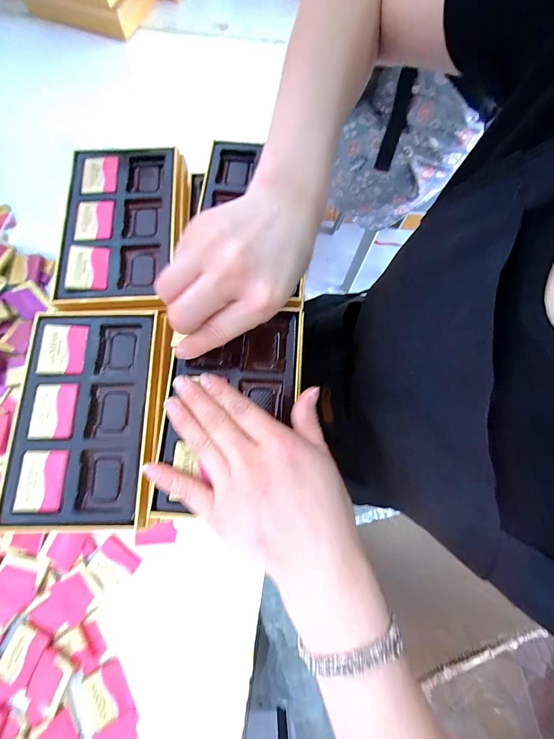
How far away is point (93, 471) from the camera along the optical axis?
22.0 centimetres

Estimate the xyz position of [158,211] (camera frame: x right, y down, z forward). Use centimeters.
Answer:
(-10.9, -14.5, 27.6)

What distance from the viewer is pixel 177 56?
504 millimetres

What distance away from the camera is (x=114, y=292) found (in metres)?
0.249

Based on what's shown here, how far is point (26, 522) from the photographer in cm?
20.6

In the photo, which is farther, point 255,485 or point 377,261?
point 377,261

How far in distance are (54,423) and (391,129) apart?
2.534 feet

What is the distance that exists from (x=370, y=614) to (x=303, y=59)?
14.22 inches

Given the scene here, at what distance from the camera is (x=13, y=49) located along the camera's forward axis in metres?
0.461

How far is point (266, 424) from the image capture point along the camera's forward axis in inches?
7.74

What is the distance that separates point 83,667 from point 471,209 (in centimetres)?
45.6

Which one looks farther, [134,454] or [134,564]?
[134,564]

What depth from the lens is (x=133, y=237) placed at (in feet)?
0.872

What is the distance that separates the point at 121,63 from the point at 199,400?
2.103 ft

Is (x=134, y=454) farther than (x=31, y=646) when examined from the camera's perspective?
No

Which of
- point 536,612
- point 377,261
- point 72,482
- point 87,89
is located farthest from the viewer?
point 377,261

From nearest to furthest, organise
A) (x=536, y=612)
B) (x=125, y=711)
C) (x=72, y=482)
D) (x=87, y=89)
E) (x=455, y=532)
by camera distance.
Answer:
(x=536, y=612), (x=455, y=532), (x=72, y=482), (x=125, y=711), (x=87, y=89)

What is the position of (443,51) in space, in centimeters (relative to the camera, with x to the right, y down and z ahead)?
(13.8, -26.3, 24.8)

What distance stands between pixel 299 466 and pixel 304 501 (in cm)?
1.9

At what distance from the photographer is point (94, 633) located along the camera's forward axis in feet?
0.865

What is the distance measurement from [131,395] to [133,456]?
46mm

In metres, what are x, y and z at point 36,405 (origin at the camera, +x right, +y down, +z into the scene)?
(-0.181, 0.027, 0.227)

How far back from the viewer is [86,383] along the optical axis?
231 millimetres
